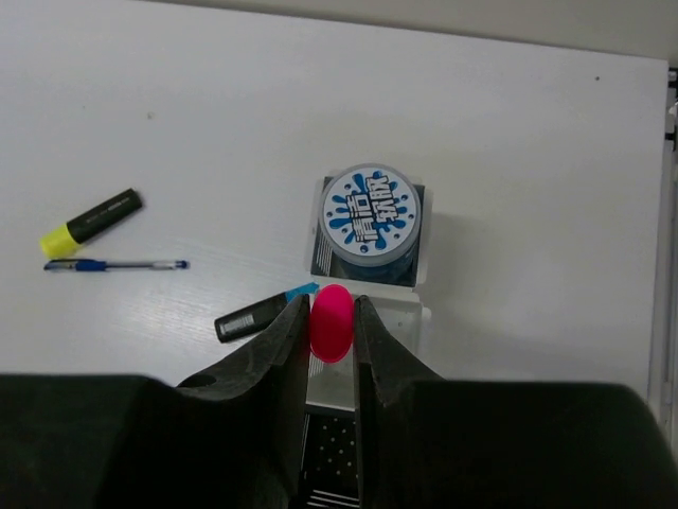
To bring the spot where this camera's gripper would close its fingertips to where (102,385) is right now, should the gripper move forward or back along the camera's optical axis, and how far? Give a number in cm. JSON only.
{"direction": "back", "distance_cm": 11.6}

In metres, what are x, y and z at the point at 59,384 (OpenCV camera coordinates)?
(-0.024, 0.011, 0.034)

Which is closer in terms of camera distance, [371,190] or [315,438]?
[371,190]

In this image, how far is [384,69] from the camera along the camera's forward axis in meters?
0.44

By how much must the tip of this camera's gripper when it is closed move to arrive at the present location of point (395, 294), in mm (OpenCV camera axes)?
(38, 10, 133)

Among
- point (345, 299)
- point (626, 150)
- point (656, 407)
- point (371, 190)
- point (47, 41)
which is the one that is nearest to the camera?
point (345, 299)

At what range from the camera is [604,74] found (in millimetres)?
416

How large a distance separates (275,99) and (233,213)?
132 millimetres

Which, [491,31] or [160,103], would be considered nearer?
[491,31]

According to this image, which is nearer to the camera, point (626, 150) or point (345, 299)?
point (345, 299)

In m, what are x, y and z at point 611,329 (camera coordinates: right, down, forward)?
(0.233, 0.069, 0.364)

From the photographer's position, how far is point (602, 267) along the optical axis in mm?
376

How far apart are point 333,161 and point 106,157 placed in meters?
0.25

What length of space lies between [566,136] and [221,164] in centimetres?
34.8

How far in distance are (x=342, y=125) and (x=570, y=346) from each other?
11.85 inches

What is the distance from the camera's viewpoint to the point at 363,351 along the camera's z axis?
0.09 m

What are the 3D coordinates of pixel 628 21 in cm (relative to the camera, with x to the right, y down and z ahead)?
(25.7, -21.0, 37.6)

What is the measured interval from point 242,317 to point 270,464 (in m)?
0.32

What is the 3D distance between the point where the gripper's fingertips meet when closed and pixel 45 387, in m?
0.12

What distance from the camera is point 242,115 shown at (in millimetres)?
443

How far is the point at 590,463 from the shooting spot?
30 mm

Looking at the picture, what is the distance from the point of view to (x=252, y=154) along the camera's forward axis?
1.417ft

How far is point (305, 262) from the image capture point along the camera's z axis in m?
0.29

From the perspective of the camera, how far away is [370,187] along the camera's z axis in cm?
26.4

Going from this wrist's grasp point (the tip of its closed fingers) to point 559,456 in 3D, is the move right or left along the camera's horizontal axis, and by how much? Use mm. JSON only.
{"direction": "right", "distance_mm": 21}

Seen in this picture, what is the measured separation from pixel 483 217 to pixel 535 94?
0.14 metres

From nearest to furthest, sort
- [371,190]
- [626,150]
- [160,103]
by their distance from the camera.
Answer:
1. [371,190]
2. [626,150]
3. [160,103]
